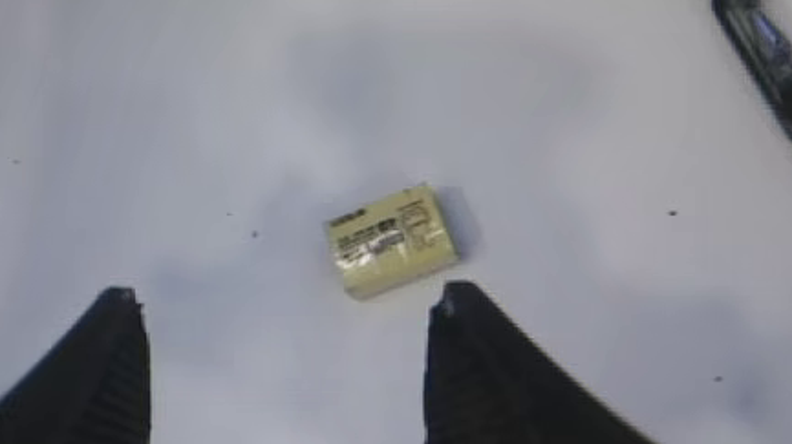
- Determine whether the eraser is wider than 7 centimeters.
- no
